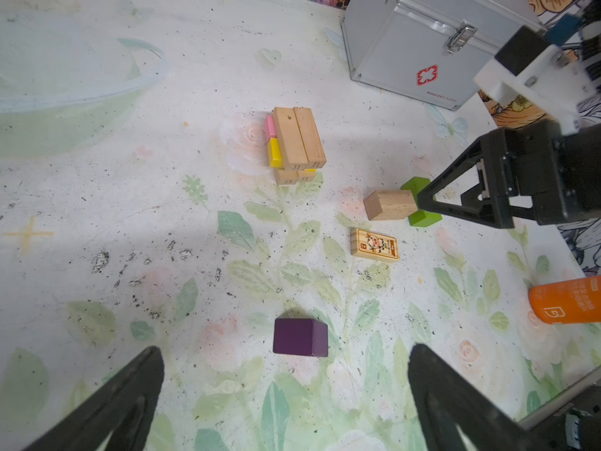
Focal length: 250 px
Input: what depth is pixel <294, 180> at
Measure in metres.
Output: 0.31 metres.
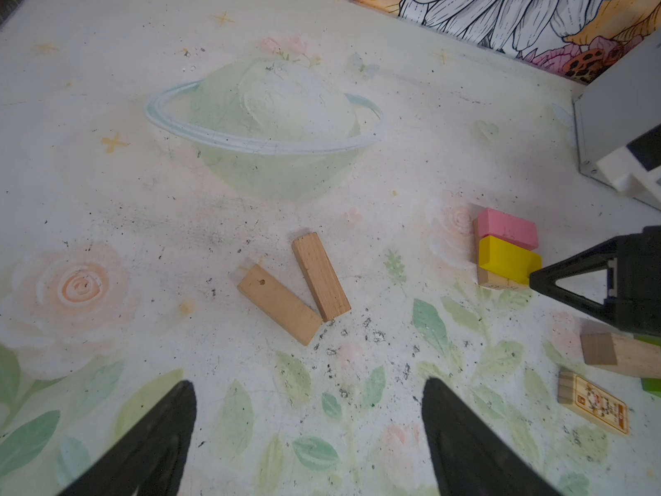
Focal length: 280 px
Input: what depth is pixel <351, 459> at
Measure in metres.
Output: 0.23 metres.
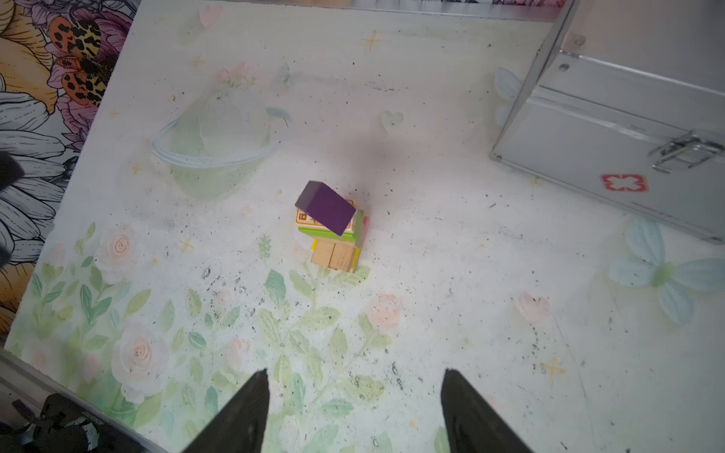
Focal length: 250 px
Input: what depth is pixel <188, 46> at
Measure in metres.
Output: 0.49 metres.
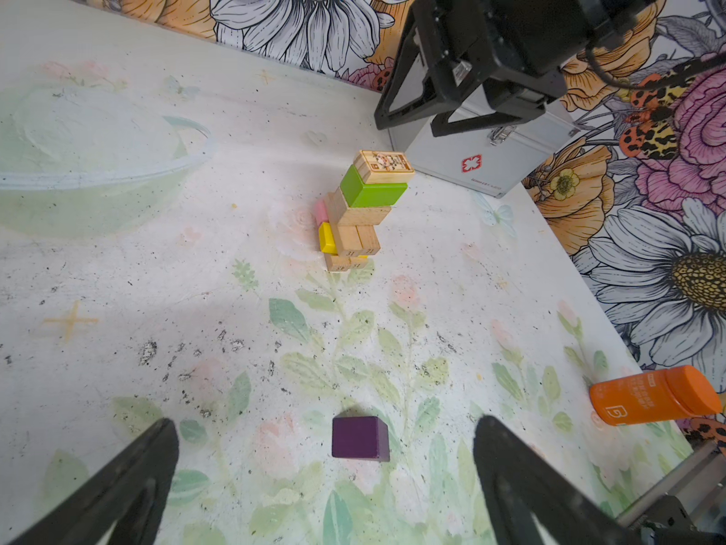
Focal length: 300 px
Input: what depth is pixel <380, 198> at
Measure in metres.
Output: 0.32 metres.
